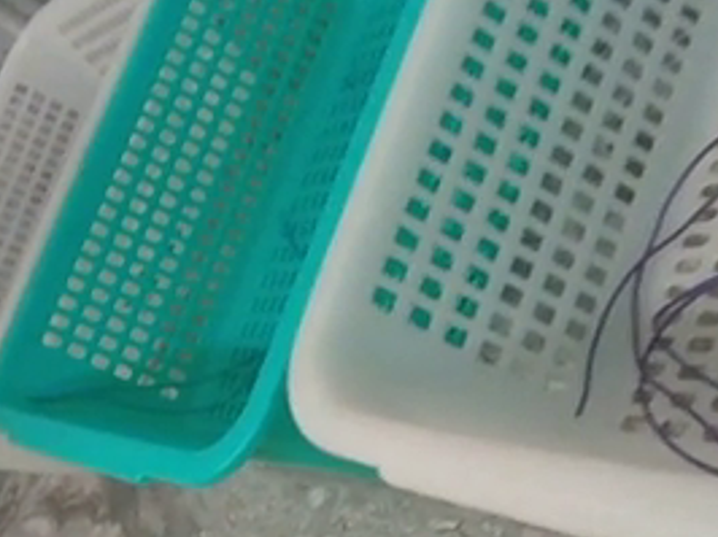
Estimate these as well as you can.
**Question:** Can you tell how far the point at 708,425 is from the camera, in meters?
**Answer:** 0.308 m.

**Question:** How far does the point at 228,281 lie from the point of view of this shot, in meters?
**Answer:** 0.585 m.

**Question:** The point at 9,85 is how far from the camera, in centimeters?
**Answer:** 79.9 cm.

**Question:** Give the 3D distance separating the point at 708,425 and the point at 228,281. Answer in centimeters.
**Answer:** 32.9 cm.

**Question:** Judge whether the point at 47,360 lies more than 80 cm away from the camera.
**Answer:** No.

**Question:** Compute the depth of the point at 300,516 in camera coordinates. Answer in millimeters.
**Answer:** 458 mm.

